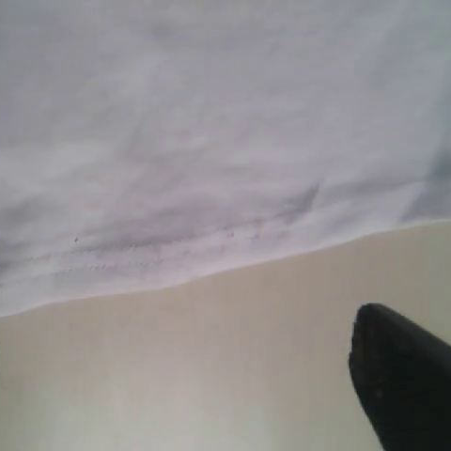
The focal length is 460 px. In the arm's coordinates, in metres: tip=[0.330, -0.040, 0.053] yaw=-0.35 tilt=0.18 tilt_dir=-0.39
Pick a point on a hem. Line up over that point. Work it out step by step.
Hem: at (108, 267)
Spot straight below the gripper: (136, 221)
Error right in the picture ≈ -0.011 m
Error up in the picture ≈ -0.019 m
Picture right, in the arm's axes = (cos(yaw), sin(yaw)) = (cos(-0.35), sin(-0.35)) = (0.939, -0.343)
Picture up, in the arm's axes = (-sin(yaw), cos(yaw)) = (0.343, 0.939)
Move = error right × picture right + error up × picture up = -0.011 × (0.939, -0.343) + (-0.019) × (0.343, 0.939) = (-0.017, -0.014) m
Goal = tip + move = (0.330, -0.040) + (-0.017, -0.014) = (0.313, -0.054) m
Distance to move = √((-0.017)² + (-0.014)²) = 0.022 m
Lined up already (within 0.02 m)? 0.022 ≥ 0.02, so no
